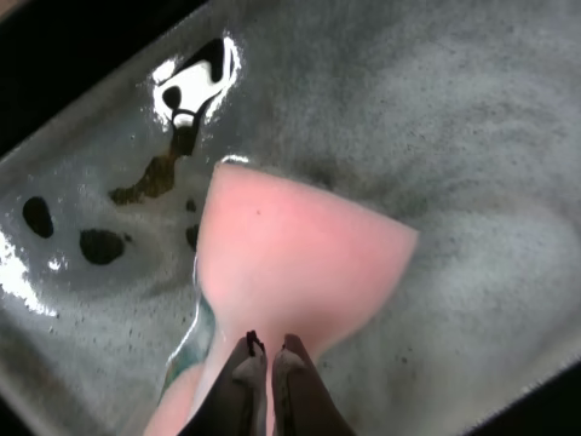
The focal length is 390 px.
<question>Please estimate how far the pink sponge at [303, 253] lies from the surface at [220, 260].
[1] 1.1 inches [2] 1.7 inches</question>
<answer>[1] 1.1 inches</answer>
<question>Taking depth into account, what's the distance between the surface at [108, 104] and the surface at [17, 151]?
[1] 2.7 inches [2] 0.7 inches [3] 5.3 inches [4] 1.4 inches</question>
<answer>[4] 1.4 inches</answer>
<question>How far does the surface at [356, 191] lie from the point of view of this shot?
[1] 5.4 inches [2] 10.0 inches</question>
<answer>[1] 5.4 inches</answer>
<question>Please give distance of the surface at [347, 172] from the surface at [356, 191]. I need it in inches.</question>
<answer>0.3 inches</answer>
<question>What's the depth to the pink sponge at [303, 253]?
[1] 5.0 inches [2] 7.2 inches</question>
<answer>[1] 5.0 inches</answer>
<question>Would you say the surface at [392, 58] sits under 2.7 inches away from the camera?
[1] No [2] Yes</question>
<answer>[1] No</answer>
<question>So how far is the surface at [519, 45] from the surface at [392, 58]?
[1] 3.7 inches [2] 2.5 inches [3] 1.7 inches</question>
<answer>[3] 1.7 inches</answer>
